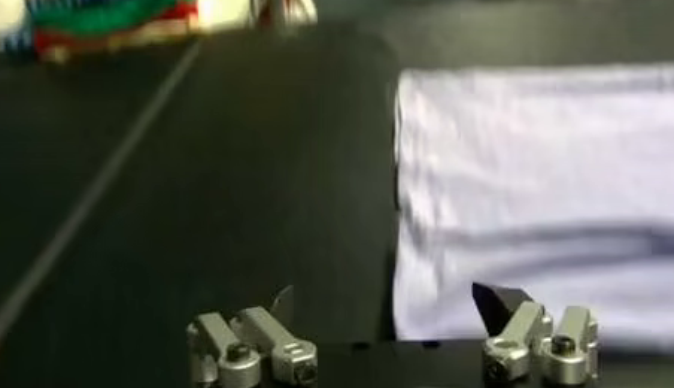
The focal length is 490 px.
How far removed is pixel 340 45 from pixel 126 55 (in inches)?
11.29

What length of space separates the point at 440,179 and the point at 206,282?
0.182m

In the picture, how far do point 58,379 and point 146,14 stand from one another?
537 mm

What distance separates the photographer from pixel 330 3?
10.354 ft

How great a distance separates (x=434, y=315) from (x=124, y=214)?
0.254 metres

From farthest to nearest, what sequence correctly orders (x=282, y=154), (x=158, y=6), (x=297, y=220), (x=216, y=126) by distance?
(x=158, y=6), (x=216, y=126), (x=282, y=154), (x=297, y=220)

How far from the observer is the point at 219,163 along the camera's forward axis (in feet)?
1.413

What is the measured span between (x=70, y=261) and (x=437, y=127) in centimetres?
30.2

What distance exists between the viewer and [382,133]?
0.434 m

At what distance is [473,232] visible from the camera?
1.046 ft

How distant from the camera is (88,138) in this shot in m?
0.496

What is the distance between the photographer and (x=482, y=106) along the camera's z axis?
445mm

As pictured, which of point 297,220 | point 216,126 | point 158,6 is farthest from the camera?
point 158,6

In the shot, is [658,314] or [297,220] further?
[297,220]

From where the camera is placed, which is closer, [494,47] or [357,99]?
[357,99]

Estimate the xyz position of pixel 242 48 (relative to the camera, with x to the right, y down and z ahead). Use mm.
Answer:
(-119, -184, 622)

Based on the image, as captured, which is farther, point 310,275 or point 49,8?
point 49,8

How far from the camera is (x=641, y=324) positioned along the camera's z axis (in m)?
0.252

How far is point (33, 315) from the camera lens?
0.320 meters

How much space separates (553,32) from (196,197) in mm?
442

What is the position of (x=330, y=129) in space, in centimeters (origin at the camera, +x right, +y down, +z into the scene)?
(-0.5, -6.0, 44.9)

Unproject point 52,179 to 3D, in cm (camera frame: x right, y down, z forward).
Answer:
(-24.8, -1.3, 44.3)

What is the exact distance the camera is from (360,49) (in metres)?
0.576
